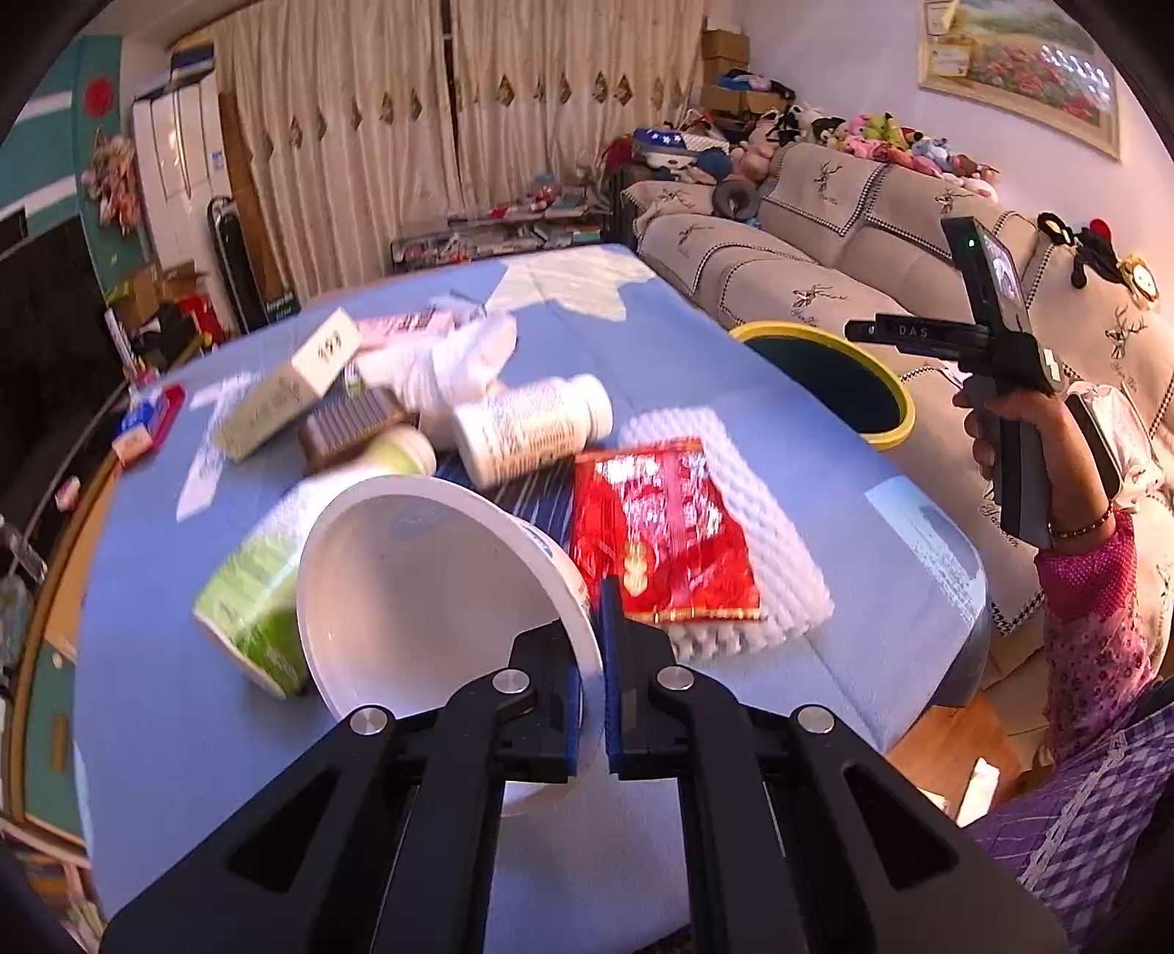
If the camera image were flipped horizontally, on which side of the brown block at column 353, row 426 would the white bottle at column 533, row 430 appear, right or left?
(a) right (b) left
(b) left
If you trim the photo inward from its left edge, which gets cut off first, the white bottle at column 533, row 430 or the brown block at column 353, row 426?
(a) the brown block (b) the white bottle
(a) the brown block
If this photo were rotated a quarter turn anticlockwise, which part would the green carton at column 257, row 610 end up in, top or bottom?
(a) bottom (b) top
(a) bottom
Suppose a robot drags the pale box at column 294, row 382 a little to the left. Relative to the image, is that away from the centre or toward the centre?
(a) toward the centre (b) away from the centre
(b) away from the centre
